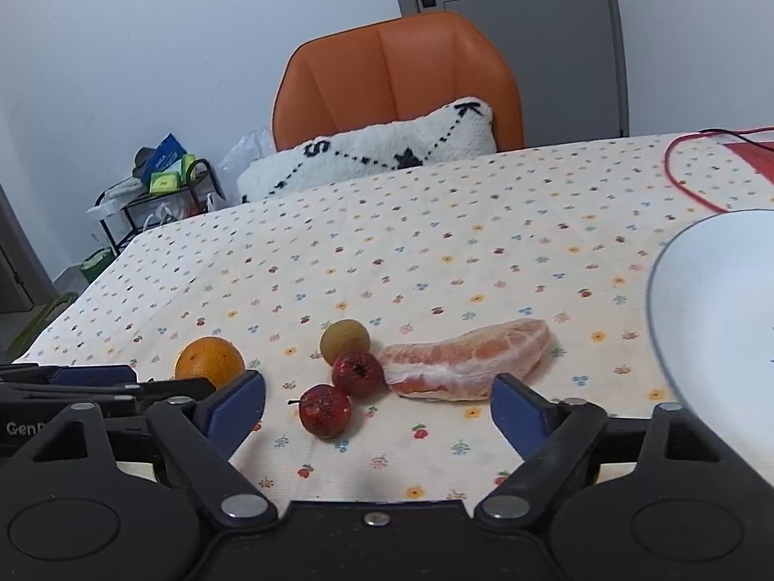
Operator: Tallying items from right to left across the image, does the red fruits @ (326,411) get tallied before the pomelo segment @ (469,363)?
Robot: No.
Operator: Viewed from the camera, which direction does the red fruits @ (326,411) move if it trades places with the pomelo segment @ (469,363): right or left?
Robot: Right.
